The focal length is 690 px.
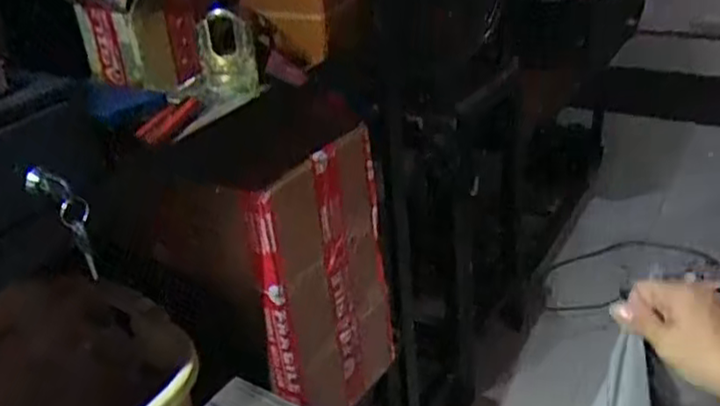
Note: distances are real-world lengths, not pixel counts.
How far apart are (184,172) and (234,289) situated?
0.558 feet

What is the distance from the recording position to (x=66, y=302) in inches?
30.50

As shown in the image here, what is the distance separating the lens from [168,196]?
810mm

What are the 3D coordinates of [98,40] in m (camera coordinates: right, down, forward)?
(-0.282, -0.175, 0.748)

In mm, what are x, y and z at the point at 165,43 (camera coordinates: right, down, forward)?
(-206, -169, 734)

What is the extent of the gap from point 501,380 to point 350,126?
119.0 centimetres

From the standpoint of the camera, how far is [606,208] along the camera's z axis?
2.440 meters

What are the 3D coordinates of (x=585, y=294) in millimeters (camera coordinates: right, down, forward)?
(763, 311, 2350)

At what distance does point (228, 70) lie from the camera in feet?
2.307

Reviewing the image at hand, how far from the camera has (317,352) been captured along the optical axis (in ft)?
3.007

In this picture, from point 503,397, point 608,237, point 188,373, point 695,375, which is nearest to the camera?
point 695,375

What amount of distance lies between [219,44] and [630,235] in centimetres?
200.1

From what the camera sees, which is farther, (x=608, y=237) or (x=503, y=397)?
(x=608, y=237)

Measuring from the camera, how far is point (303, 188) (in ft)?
2.611

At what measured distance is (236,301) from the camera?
87.5 cm

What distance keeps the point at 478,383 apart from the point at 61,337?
1.200 m

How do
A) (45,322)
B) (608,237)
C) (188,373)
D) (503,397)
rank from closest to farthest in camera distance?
1. (188,373)
2. (45,322)
3. (503,397)
4. (608,237)

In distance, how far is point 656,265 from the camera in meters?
2.263

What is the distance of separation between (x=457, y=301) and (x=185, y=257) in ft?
3.639

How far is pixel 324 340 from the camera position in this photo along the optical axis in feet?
2.980

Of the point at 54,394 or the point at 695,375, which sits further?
the point at 54,394

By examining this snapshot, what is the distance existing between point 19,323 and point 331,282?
35.5cm

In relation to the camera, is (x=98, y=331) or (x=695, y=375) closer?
(x=695, y=375)
